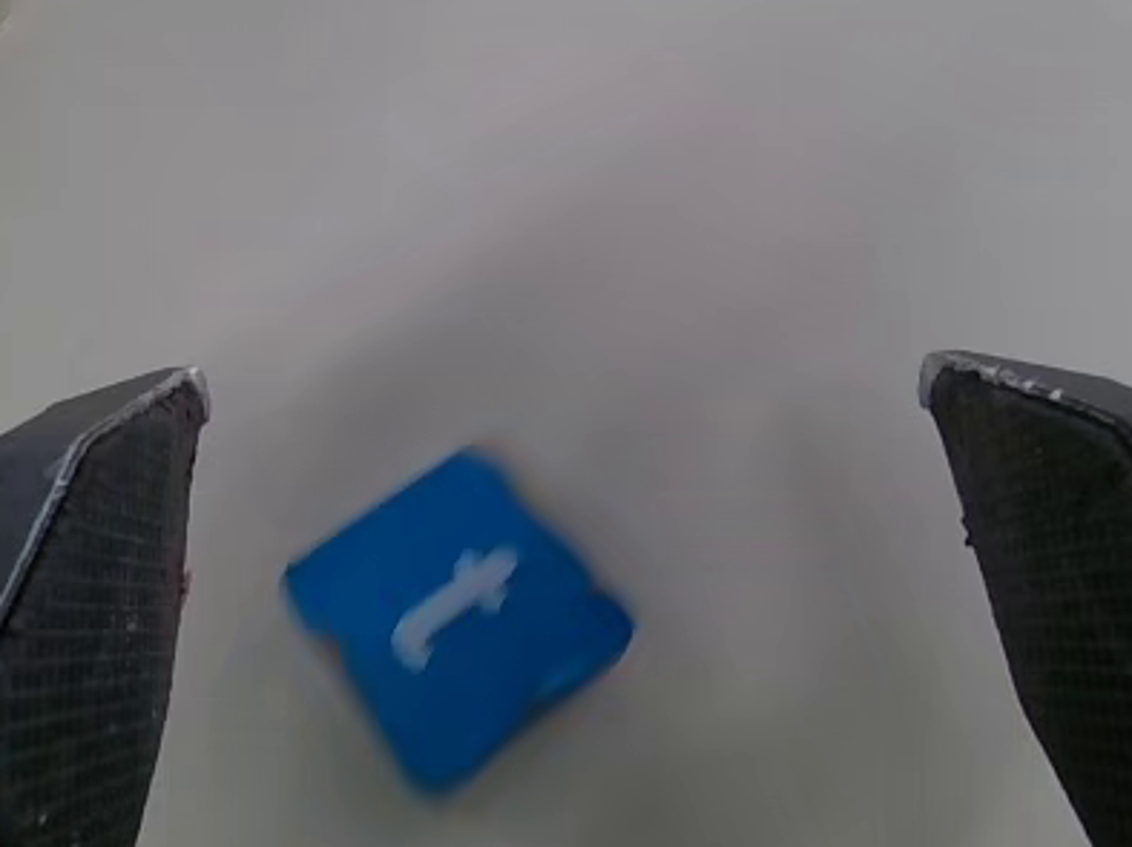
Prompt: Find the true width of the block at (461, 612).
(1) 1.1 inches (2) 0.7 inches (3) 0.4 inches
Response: 1

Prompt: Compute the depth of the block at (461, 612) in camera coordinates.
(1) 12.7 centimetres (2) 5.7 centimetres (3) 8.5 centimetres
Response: 1

